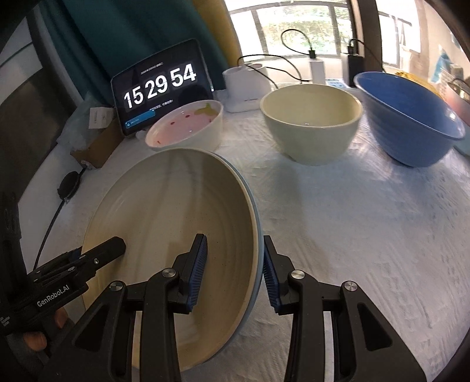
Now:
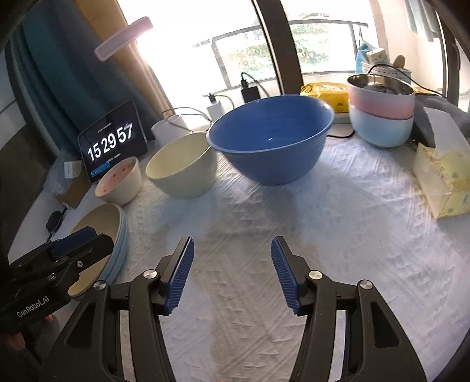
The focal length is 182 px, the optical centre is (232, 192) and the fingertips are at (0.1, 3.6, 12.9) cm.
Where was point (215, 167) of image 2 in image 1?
[355, 132]
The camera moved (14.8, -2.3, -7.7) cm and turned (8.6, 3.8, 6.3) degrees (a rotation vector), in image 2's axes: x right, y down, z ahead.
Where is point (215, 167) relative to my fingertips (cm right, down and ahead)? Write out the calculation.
Match in image 1: (355, 132)
Lens distortion: too large to triangulate
Depth by eye: about 26.3 cm
Right of the camera = (x - centre x) * depth / focal length = (215 - 232) * 26.3 / 182 = -2.5 cm
Down from the camera = (y - centre y) * depth / focal length = (167 - 192) * 26.3 / 182 = -3.6 cm
From the fingertips = (right, down, depth) - fingertips = (-2.5, -3.6, 26.3) - (0.1, 3.6, 12.9) = (-2.6, -7.2, 13.4) cm
Between the fingers? no
